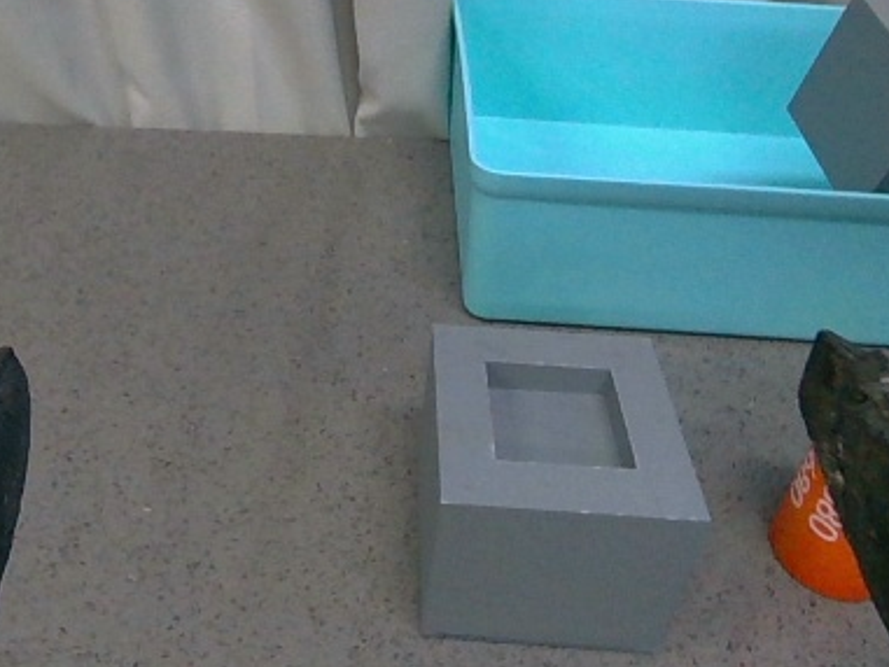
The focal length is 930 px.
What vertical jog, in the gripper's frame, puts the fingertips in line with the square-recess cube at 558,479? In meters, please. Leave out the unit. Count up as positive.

-0.178

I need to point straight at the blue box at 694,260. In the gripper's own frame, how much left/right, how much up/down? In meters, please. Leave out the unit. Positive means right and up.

[+0.179, -0.191]

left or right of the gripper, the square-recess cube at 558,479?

right

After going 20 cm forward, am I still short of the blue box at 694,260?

Yep.

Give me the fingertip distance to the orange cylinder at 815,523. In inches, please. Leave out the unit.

13.5

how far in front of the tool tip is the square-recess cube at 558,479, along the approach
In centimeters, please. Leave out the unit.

15.2

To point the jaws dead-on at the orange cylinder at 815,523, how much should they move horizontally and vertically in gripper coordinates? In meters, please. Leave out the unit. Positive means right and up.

[+0.188, -0.227]

